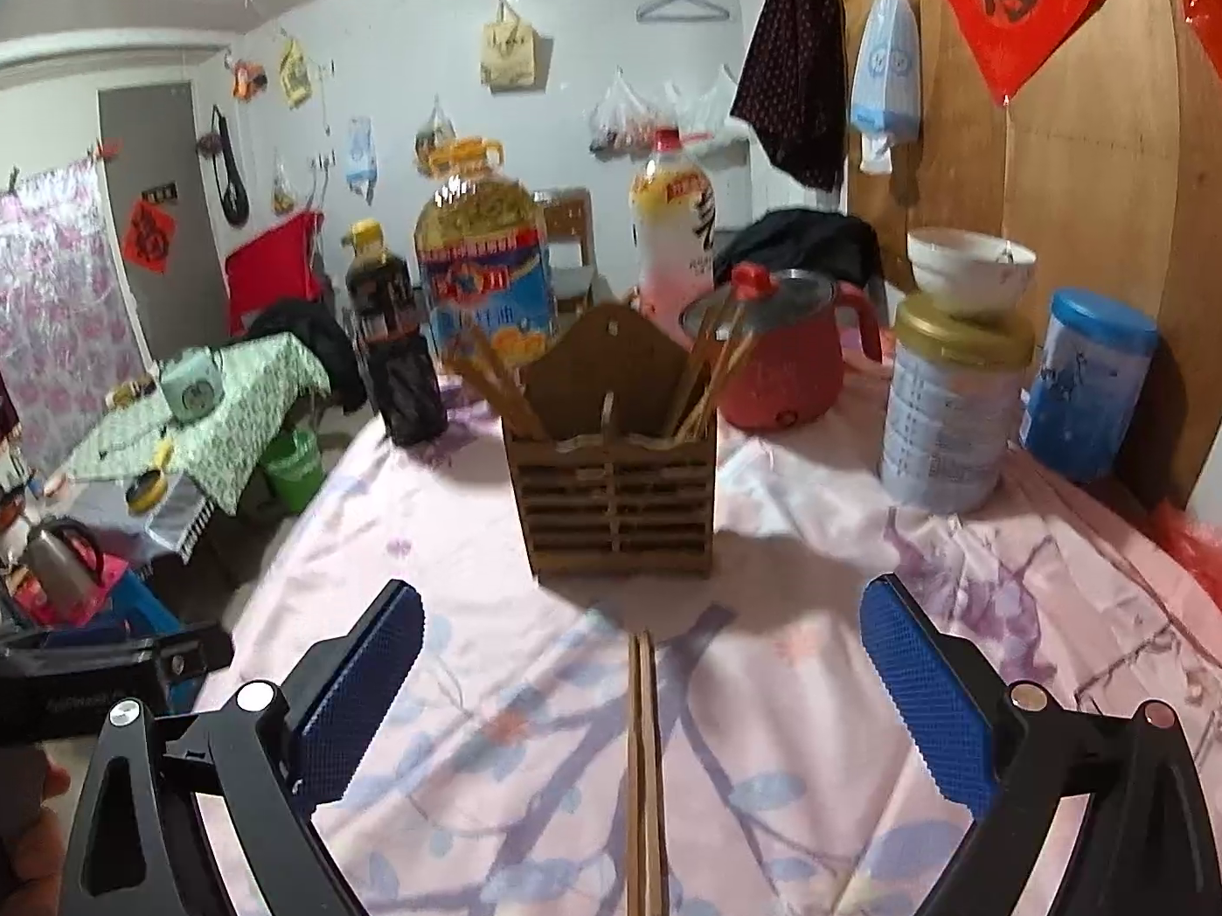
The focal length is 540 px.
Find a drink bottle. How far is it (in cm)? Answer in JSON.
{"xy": [673, 222], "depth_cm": 59.2}
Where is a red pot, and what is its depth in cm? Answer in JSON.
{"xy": [782, 362], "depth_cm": 50.2}
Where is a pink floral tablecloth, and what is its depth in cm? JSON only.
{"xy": [485, 746], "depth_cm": 28.5}
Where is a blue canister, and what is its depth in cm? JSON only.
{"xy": [1088, 388], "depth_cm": 38.7}
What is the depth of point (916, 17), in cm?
66.2
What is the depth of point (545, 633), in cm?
36.9
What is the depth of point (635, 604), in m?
0.387
